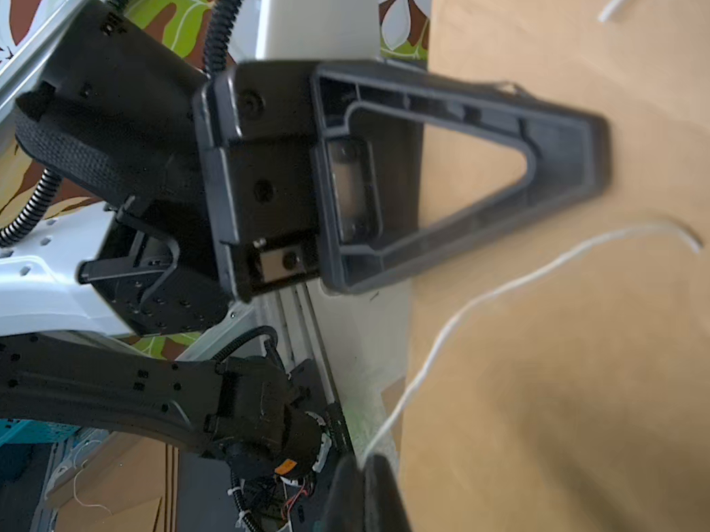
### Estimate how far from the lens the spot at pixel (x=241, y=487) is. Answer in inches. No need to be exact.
22 inches.

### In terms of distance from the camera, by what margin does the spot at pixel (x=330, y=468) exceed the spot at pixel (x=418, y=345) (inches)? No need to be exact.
14 inches.

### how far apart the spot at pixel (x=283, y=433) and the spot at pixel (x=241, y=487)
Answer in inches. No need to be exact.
6 inches.

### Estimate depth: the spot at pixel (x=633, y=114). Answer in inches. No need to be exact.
3 inches.

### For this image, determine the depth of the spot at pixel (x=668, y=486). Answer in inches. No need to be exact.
4 inches.

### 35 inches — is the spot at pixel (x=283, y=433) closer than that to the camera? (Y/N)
Y.

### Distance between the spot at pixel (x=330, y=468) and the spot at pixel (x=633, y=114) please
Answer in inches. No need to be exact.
19 inches.

